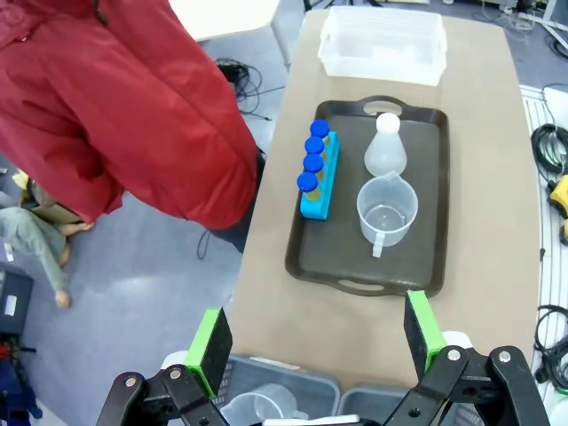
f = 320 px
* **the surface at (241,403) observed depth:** 443 mm
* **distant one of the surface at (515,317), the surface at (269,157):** the surface at (269,157)
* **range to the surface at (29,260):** 2068 mm
